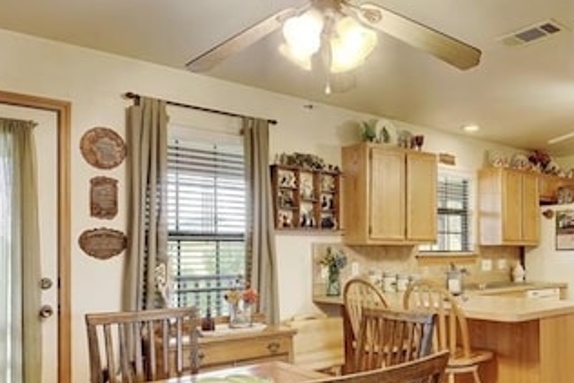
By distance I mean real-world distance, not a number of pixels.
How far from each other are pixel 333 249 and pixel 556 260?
293 centimetres

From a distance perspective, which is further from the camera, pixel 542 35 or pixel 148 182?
pixel 148 182

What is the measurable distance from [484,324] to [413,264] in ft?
6.10

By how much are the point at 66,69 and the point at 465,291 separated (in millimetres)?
3785

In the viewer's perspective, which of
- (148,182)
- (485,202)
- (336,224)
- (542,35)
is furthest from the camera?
(485,202)

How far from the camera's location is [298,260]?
4.24 m

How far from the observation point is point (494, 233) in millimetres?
5481

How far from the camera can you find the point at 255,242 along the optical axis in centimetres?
390

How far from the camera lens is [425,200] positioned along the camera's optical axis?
4.73m

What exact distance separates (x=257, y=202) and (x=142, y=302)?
1.02 meters

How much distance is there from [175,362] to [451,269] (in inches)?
142

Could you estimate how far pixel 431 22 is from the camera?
9.60ft

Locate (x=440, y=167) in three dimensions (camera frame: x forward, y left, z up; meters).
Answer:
(5.42, -1.60, 0.24)

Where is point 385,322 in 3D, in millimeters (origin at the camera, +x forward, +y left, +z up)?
(2047, -394, -520)

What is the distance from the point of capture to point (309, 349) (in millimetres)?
3856

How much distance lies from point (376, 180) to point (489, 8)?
6.27 ft

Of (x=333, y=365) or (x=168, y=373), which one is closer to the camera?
(x=168, y=373)

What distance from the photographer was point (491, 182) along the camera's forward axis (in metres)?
5.55

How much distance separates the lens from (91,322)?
7.60 feet

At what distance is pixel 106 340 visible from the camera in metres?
2.31

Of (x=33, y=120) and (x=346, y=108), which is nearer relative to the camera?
(x=33, y=120)

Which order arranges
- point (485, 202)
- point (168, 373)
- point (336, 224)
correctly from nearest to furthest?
point (168, 373)
point (336, 224)
point (485, 202)

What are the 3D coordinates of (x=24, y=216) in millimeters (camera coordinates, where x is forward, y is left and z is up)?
(3292, 1414, -169)
